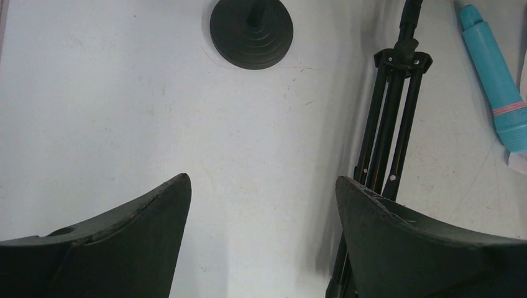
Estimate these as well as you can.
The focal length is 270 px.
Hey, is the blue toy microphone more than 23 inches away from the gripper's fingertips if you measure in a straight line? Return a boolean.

false

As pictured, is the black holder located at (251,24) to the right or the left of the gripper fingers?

left

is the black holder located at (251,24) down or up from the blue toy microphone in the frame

up

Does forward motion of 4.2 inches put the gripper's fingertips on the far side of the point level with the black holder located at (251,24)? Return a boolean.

false

